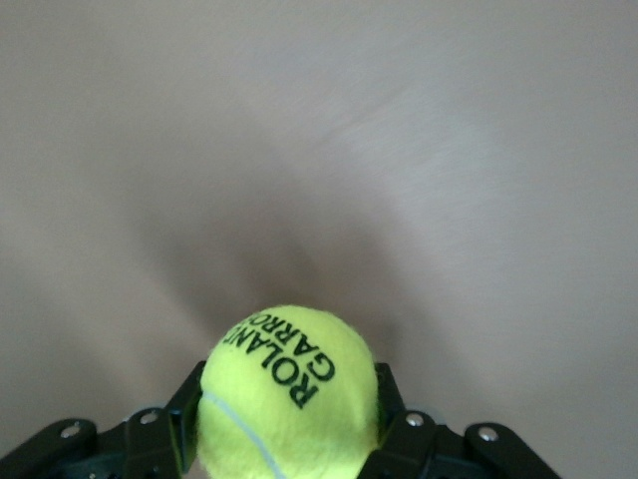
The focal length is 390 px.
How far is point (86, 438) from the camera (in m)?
0.105
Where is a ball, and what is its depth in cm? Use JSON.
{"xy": [289, 406], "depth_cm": 11.9}
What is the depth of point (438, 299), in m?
0.184
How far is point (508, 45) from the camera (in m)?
0.167
